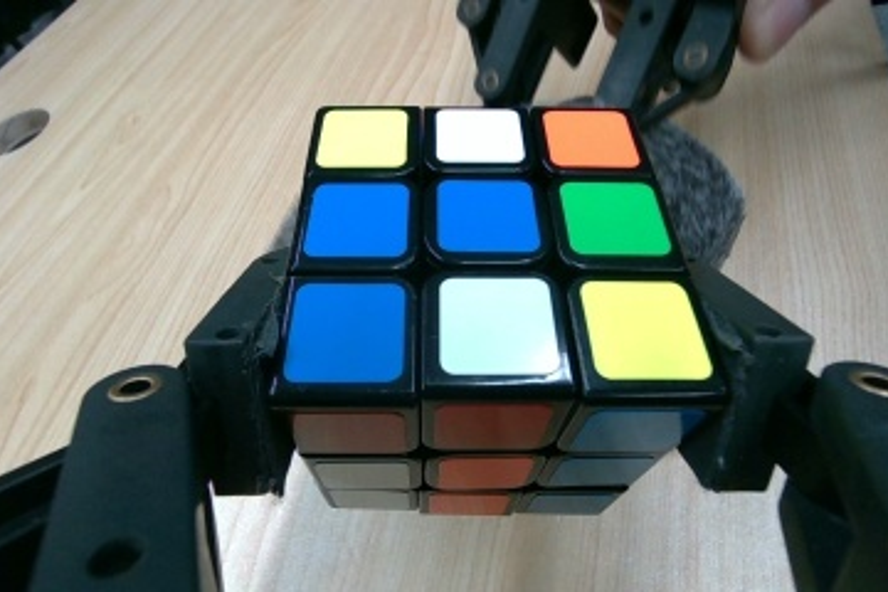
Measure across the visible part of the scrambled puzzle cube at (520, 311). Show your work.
True size: about 6.3 cm
Endpoints: (288, 308), (702, 314)
Size in the image = sqrt((702 - 288)^2 + (314 - 308)^2) = 414 px
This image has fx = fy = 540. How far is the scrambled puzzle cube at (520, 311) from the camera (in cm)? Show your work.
Depth = focal length * true size / size in the image = 540 * 6.3 / 414 = 8.2 cm
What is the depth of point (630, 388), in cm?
7.4
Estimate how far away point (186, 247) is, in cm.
26.8
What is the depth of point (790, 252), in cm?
20.4
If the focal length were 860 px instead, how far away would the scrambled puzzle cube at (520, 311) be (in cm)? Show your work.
Depth = focal length * true size / size in the image = 860 * 6.3 / 414 = 13.1 cm
